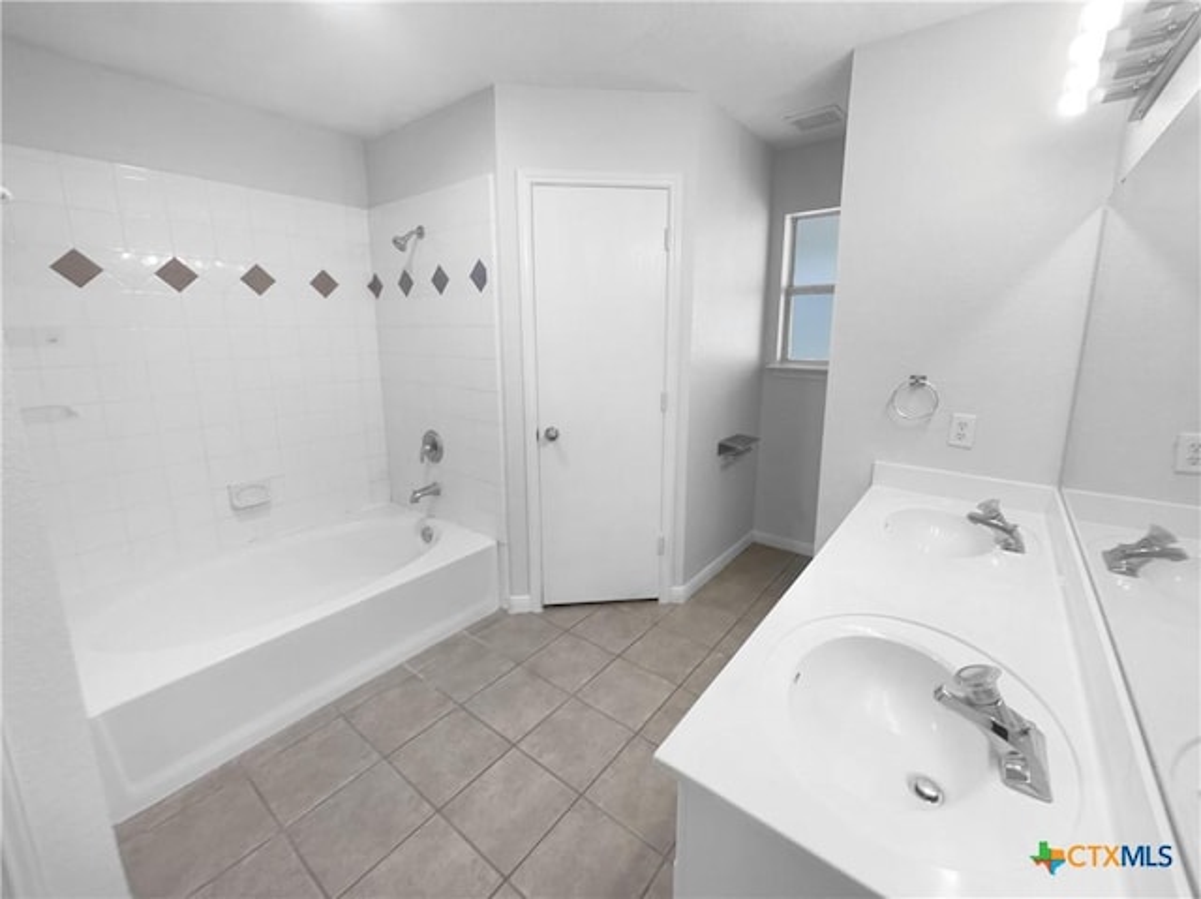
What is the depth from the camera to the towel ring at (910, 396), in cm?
182.0
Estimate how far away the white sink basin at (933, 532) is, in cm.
162.6
